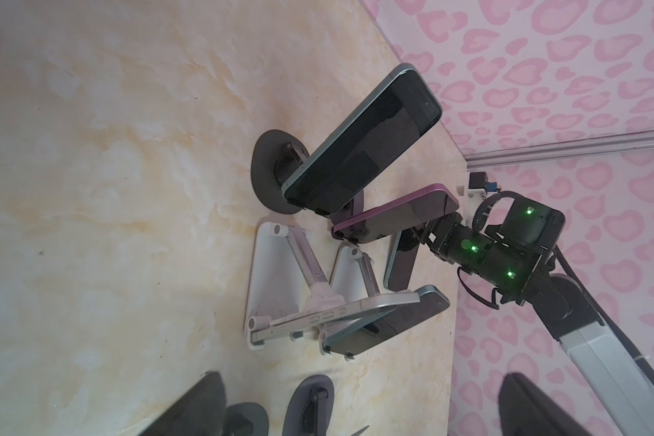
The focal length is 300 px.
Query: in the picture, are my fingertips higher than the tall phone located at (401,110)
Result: No.
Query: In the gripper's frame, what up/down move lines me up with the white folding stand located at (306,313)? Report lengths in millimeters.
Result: The gripper should go 81mm down.
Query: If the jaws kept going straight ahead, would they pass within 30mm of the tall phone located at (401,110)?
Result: no
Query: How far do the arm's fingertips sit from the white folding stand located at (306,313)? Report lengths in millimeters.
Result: Estimated at 151mm.
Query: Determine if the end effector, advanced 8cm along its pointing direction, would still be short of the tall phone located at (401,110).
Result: yes
